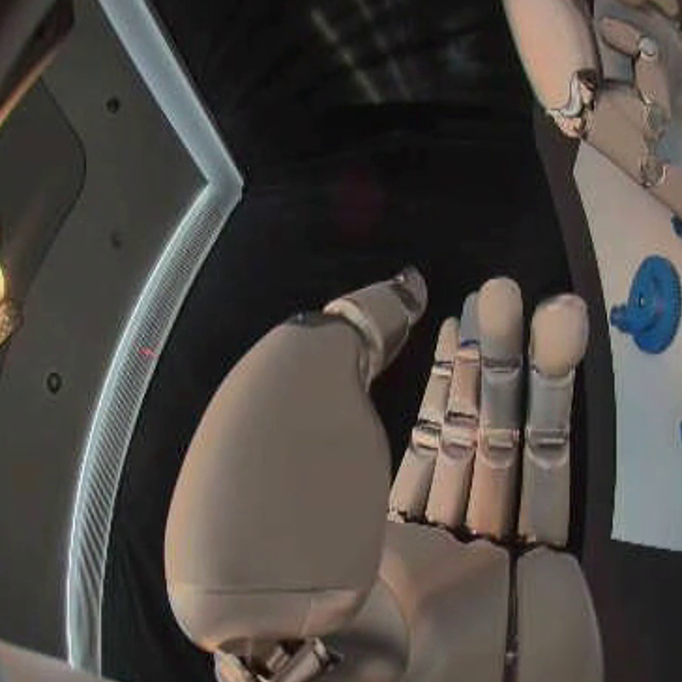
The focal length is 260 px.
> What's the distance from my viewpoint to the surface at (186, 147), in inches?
57.5 in
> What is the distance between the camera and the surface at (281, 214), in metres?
1.433 m
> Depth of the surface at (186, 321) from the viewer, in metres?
1.374 m
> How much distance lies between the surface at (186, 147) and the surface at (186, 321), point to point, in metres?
1.017 m
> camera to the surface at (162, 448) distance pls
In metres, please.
1.047 m
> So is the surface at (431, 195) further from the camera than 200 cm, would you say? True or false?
false
